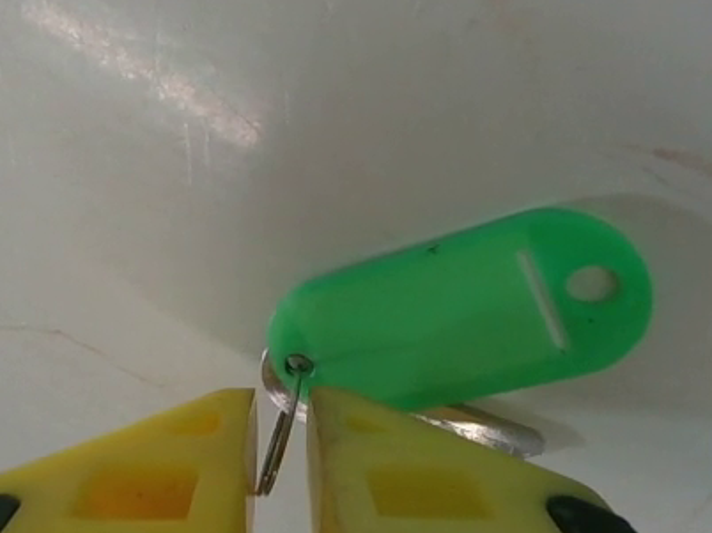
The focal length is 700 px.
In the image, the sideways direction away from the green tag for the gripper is left.
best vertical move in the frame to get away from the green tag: down
